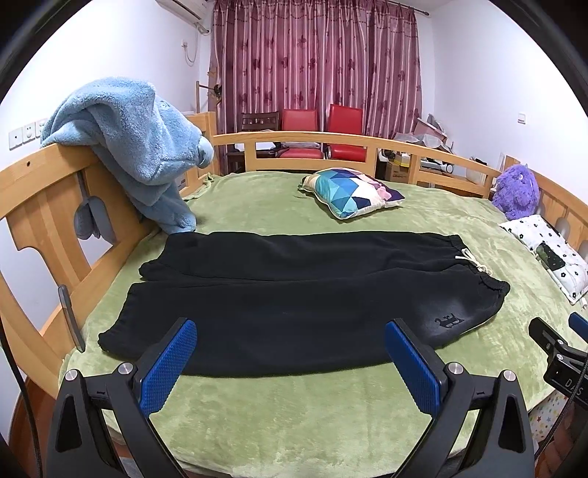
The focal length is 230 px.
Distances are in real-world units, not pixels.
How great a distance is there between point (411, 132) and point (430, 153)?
5.059 ft

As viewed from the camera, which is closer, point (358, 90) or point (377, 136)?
point (358, 90)

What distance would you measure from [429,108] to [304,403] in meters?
3.057

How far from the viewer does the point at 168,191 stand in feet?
2.140

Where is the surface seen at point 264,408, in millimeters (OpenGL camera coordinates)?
(-38, -216, -266)

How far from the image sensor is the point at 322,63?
1736mm

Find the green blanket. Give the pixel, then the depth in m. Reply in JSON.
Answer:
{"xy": [294, 412], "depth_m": 0.262}

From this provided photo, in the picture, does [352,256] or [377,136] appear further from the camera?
[377,136]

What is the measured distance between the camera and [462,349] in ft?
1.060

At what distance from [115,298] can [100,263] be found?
126 mm

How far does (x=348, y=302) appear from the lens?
422 mm

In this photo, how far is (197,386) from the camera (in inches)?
11.16

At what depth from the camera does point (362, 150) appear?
1897 mm

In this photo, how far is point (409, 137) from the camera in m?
1.910

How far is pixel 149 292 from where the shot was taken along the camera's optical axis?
41.4 centimetres

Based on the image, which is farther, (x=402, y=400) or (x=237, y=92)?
(x=237, y=92)

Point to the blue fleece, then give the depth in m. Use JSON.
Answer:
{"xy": [129, 147], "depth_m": 0.367}

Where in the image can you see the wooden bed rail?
(44,206)

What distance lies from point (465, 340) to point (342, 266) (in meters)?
0.341

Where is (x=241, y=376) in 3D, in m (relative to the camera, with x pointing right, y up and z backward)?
(-0.075, -0.186, -0.308)
